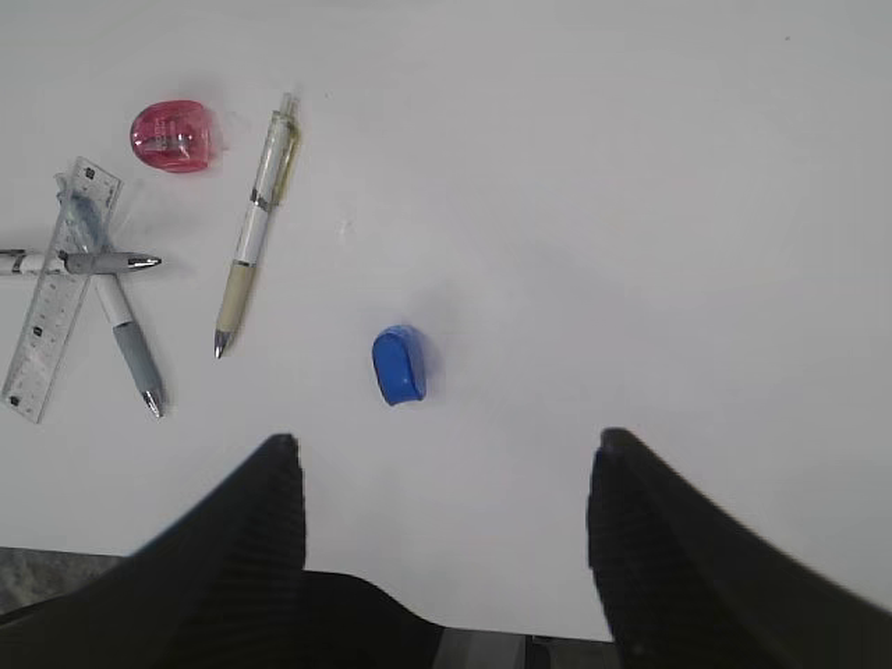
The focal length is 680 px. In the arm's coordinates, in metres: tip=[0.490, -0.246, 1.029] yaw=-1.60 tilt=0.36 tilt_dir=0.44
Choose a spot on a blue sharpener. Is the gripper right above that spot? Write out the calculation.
Blue sharpener: pixel (399, 365)
Going straight down, the gripper lands at: (512, 308)
Offset right in the picture ~ -0.053 m
Offset up in the picture ~ -0.026 m
Picture right, in the arm's axes = (cos(yaw), sin(yaw)) = (cos(-1.60), sin(-1.60)) = (-0.029, -1.000)
Picture up, in the arm's axes = (-sin(yaw), cos(yaw)) = (1.000, -0.029)
Move = offset right * picture right + offset up * picture up = -0.053 * (-0.029, -1.000) + (-0.026) * (1.000, -0.029) = (-0.024, 0.054) m
New position = tip + move = (0.490, -0.246) + (-0.024, 0.054) = (0.466, -0.192) m
Distance to move = sqrt((-0.024)**2 + 0.054**2) = 0.059 m
Lined up (within 0.02 m)? 0.059 >= 0.02, so no
